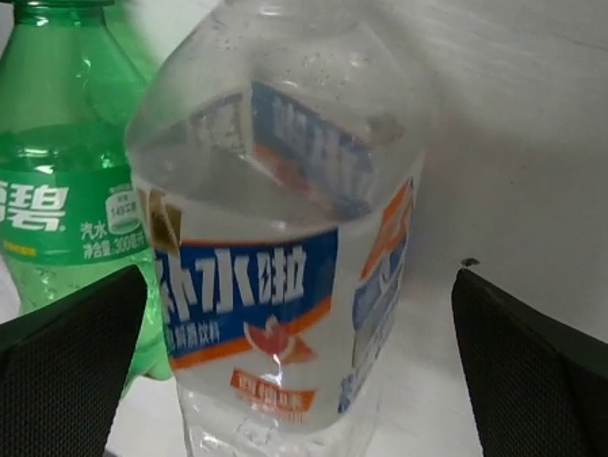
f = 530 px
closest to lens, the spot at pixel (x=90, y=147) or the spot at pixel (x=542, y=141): spot at pixel (x=542, y=141)
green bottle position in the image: (x=56, y=181)
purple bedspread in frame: No
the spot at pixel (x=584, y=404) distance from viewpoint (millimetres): 73
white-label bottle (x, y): (x=272, y=247)
